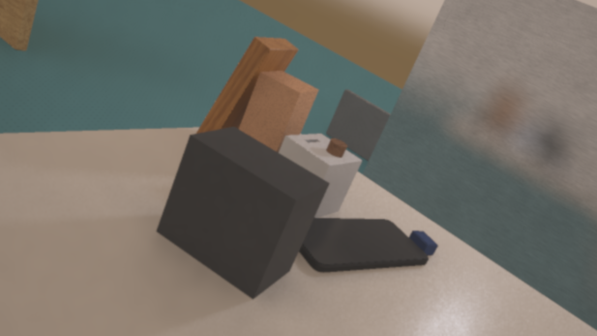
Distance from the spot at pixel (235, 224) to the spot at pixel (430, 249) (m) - 0.247 m
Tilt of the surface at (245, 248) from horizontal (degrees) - 90°
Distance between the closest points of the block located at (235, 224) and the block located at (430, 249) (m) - 0.174 m
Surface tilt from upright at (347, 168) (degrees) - 1°
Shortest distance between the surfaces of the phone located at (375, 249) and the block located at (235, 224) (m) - 0.022 m
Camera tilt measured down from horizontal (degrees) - 22°
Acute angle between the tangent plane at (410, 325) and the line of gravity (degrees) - 90°
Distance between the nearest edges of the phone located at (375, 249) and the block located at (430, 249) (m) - 0.003 m
